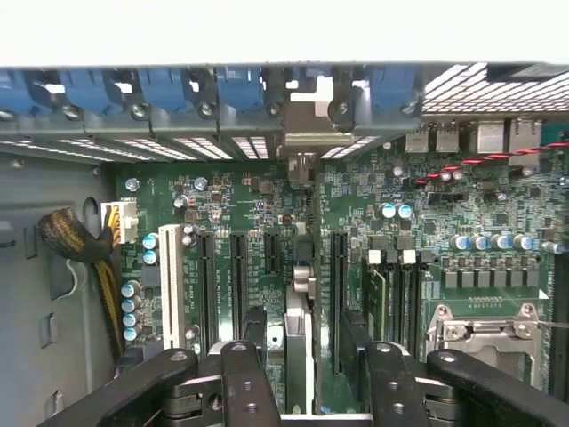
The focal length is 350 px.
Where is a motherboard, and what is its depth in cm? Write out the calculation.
Position in the image: (437, 249)
Edges: (123, 289), (553, 266)
Span in pixels = √((553 - 123)² + (289 - 266)²) = 431 px
Physical span ≈ 27.1 cm
Distance from the camera = focal length · physical span / span in pixels = 350 · 27.1 / 431 = 22.0 cm
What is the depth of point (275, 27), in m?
0.06
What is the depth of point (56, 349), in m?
0.17
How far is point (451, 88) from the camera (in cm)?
13.7
